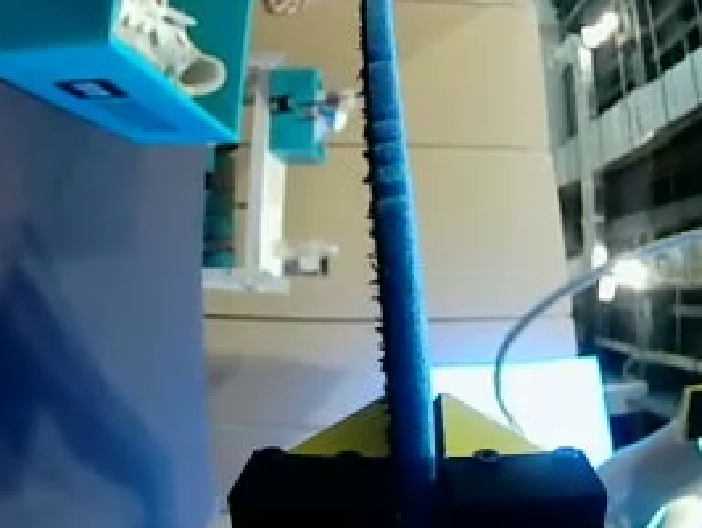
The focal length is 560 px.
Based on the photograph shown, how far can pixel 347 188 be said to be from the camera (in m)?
2.390

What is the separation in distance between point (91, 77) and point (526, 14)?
271.0cm

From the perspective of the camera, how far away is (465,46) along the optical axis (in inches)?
99.57

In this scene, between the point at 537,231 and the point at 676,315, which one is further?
the point at 676,315

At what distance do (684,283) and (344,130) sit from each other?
4.675 meters

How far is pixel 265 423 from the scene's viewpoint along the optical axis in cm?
219.1

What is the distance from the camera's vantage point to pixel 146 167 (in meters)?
0.719

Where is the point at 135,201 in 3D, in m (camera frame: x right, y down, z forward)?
(-0.283, -0.073, 0.691)

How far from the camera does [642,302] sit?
19.358ft

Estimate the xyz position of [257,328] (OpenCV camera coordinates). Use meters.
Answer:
(-0.388, 0.271, 2.284)

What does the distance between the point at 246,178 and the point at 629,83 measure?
573.8cm

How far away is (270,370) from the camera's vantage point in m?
2.242

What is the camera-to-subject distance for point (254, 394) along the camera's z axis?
2.220 meters

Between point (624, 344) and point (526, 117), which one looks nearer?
point (526, 117)

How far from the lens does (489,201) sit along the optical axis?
7.731 feet

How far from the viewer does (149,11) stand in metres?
0.454

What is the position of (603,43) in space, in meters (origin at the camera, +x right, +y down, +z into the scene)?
(3.254, -2.819, 6.304)

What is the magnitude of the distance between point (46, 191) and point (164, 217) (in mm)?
328

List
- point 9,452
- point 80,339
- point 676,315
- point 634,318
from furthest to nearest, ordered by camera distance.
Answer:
point 634,318
point 676,315
point 80,339
point 9,452

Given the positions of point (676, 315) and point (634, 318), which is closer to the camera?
point (676, 315)

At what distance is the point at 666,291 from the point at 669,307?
185 millimetres

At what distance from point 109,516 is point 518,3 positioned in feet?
9.369

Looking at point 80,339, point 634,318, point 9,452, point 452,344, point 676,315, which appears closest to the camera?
point 9,452
